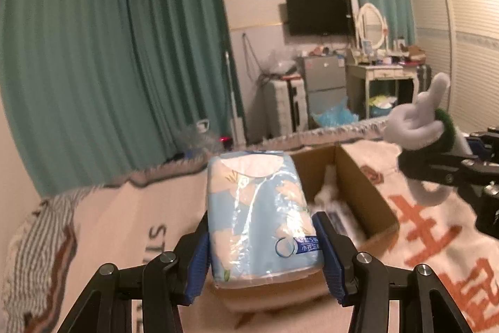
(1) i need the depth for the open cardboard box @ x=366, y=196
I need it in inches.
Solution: around 11 inches
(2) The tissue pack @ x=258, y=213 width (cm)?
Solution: around 5 centimeters
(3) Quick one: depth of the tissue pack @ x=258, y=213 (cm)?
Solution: around 10 centimeters
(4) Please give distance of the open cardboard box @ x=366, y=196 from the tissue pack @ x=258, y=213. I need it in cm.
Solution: around 22 centimeters
